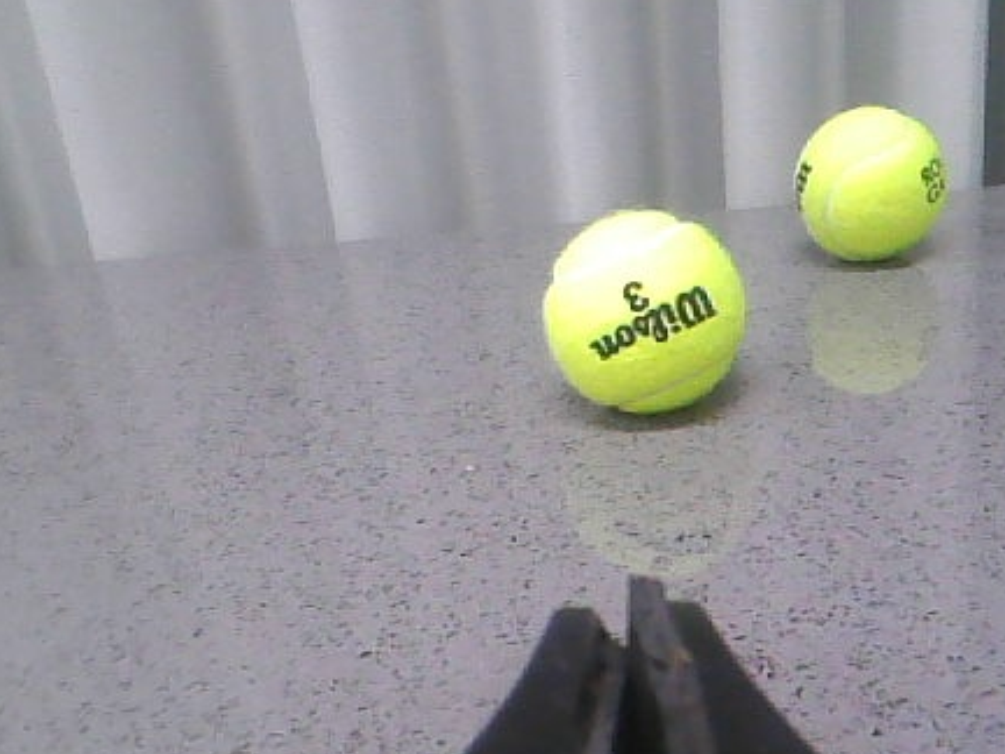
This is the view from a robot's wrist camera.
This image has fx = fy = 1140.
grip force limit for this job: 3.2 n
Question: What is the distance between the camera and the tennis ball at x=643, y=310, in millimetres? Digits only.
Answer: 361

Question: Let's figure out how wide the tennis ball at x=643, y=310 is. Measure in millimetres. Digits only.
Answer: 67

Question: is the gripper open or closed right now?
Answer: it looks closed, with the dark fingertips together.

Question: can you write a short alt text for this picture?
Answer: two yellow-green tennis balls sit on a shiny speckled grey surface in front of a pale curtain-like backdrop, with dark gripper tips at the bottom.

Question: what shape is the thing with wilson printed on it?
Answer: round, like a sphere

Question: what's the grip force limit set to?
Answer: 3.2 n

